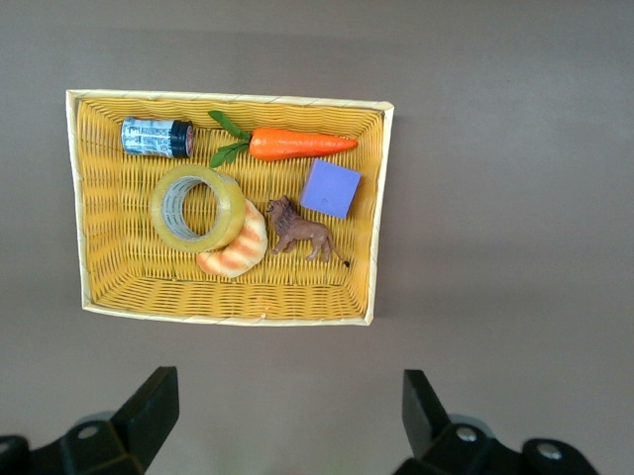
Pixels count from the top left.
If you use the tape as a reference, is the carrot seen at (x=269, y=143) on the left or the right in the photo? right
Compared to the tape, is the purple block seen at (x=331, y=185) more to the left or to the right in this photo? right
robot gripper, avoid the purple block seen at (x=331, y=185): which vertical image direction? down
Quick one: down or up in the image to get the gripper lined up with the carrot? up
